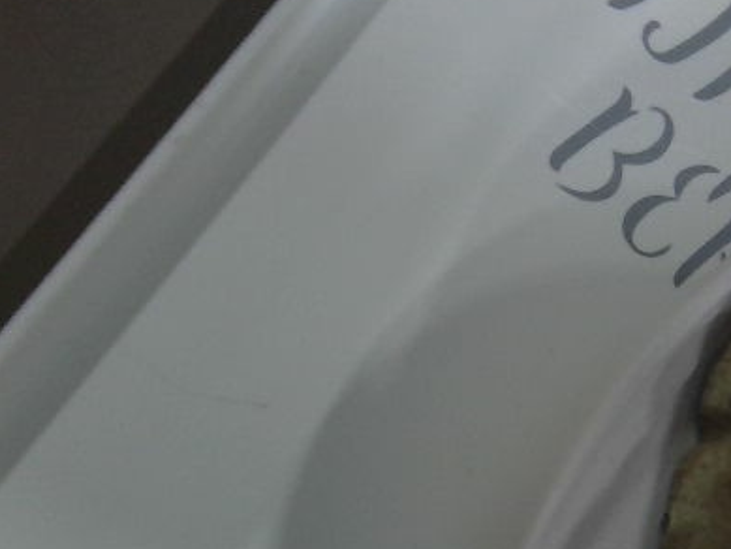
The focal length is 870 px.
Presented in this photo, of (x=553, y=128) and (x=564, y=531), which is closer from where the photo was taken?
(x=564, y=531)

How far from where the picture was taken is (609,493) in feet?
0.569

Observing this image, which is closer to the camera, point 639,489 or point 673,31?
point 639,489

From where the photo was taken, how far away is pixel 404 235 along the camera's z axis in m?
0.183

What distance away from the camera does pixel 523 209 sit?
0.190m

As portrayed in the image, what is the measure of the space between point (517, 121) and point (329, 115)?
0.042 meters

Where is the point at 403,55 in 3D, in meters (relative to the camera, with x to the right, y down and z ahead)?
(0.008, -0.045, 0.183)

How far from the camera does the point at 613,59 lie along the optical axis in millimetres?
196

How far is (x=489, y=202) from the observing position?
188 millimetres

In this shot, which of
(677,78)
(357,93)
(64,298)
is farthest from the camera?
(677,78)

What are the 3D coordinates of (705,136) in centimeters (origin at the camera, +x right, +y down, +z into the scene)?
(8.0, -3.2, 20.3)

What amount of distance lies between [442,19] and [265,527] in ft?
0.361

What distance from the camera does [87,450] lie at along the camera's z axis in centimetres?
16.4

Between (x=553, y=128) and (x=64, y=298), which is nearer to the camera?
(x=64, y=298)

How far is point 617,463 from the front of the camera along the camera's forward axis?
0.174 meters

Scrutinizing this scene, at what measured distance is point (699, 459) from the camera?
17.4cm

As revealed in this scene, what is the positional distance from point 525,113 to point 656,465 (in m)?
0.080

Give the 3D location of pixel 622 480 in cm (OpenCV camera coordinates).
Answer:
(5.2, 4.2, 17.5)

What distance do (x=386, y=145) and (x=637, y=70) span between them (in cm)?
6.3

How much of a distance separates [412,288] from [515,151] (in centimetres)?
3.8

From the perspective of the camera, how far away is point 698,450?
0.176 meters

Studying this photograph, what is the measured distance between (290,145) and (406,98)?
27 mm

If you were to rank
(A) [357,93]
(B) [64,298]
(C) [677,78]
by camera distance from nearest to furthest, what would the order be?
(B) [64,298]
(A) [357,93]
(C) [677,78]
